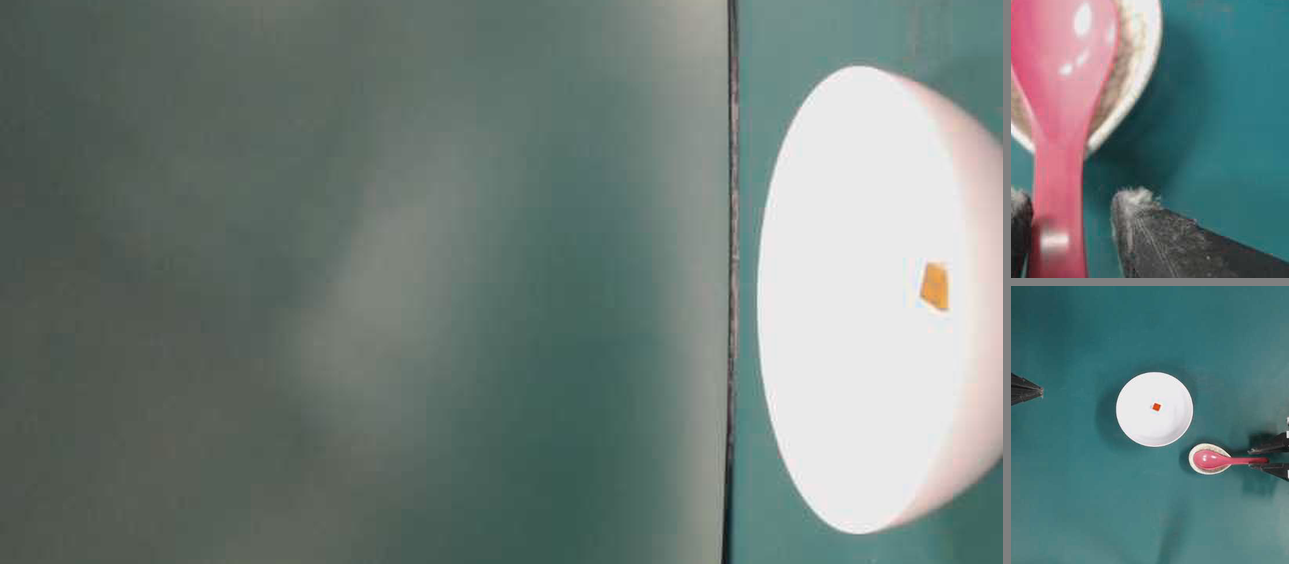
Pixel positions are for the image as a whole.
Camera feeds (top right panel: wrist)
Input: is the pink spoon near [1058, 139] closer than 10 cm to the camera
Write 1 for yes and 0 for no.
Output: 0
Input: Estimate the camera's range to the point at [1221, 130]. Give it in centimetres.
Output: 24.1 cm
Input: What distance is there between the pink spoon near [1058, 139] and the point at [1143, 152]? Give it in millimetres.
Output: 49 mm
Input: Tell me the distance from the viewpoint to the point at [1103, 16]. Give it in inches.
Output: 9.1 in
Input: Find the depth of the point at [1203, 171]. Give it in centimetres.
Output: 23.1 cm
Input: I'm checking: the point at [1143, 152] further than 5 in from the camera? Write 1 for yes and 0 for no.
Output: 1
